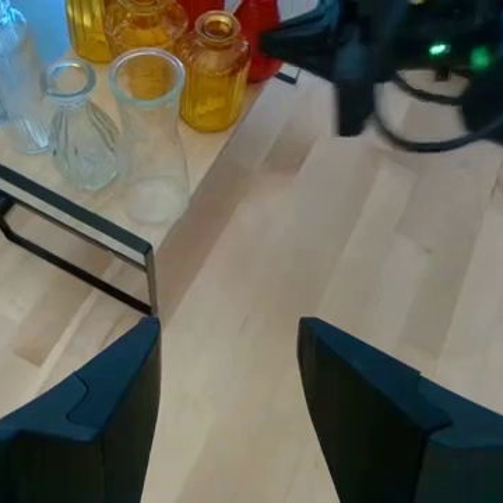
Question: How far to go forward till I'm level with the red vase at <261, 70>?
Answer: About 38.5cm

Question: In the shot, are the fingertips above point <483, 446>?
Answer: Yes

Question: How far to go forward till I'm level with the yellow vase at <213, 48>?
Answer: About 30.9cm

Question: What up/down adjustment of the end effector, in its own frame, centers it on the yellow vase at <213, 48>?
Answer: 9.0cm up

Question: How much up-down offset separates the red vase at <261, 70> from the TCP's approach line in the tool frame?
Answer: 7.6cm up

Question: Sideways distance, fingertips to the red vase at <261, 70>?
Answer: 6.2cm to the right

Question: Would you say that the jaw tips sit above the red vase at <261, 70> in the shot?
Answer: No

